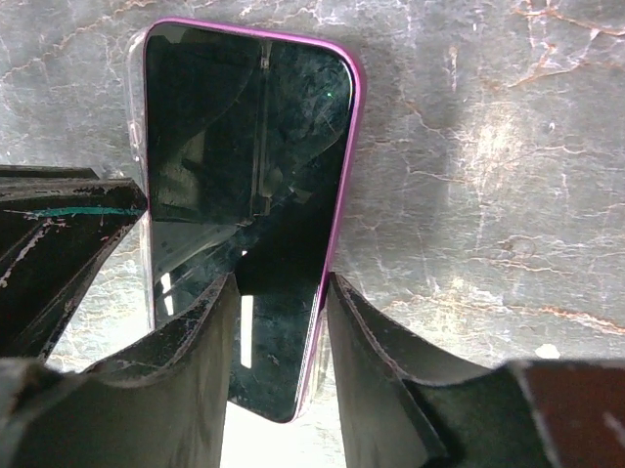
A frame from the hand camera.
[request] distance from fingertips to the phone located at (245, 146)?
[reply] 5 cm
